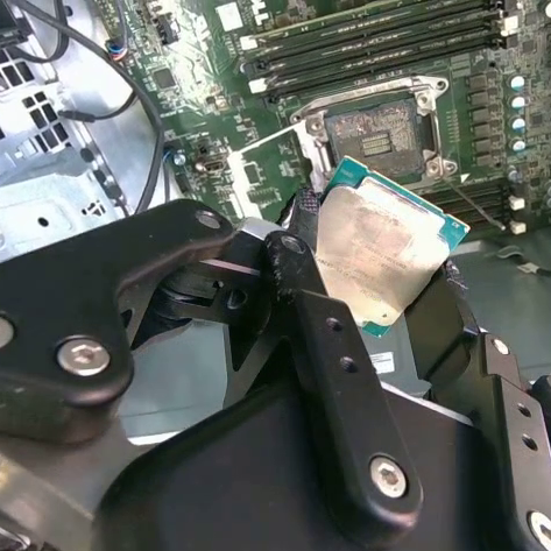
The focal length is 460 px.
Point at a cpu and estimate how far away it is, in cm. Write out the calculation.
Position in the image: (378, 260)
Endpoints: (318, 219), (426, 283)
Apparent size = sqrt((426 - 318)**2 + (283 - 219)**2) = 126 px
True size ~ 4.0 cm
Distance from the camera = focal length * true size / apparent size = 460 * 4.0 / 126 = 14.6 cm
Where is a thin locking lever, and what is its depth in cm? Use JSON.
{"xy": [484, 213], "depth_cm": 33.5}
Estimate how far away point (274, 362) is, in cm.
9.1
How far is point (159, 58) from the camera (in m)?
0.282
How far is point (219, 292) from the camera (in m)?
0.104
